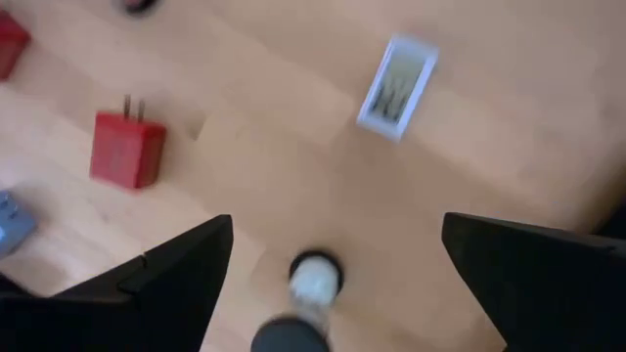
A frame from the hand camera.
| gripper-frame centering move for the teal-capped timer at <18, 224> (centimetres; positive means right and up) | -28.3, -9.0 |
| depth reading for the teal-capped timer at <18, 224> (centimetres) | 29.2 |
